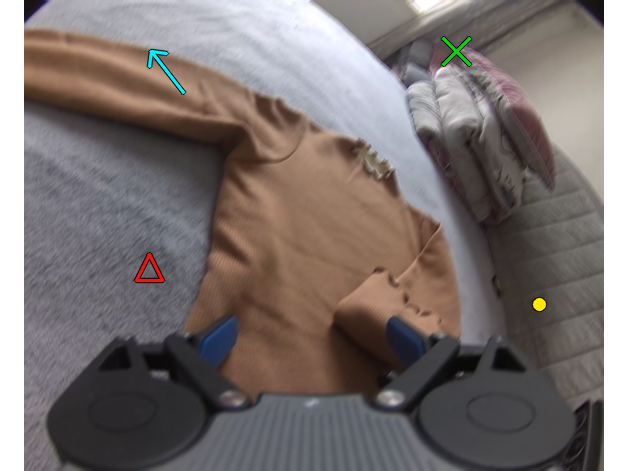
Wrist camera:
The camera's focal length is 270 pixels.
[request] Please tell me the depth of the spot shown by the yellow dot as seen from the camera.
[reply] 70.9 centimeters or so.
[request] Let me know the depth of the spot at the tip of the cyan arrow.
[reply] Looks like 16.9 centimeters.
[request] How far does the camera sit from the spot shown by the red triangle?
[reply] 13.9 centimeters from the camera.
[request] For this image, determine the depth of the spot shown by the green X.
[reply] 151.9 centimeters from the camera.
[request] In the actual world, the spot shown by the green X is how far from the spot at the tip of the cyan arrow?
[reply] The distance is about 242.2 centimeters.
